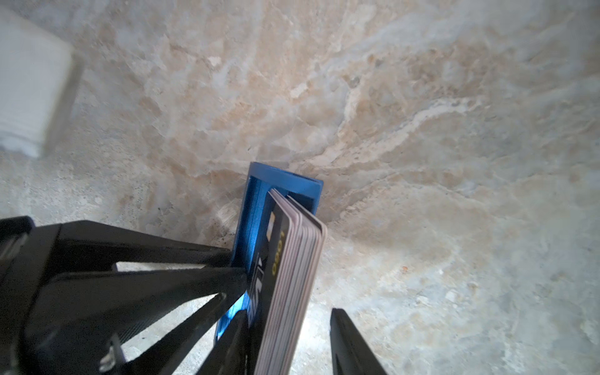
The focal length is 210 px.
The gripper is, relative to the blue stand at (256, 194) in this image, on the right.
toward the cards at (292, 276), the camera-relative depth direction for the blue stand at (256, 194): closer
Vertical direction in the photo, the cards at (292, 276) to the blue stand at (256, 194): up.
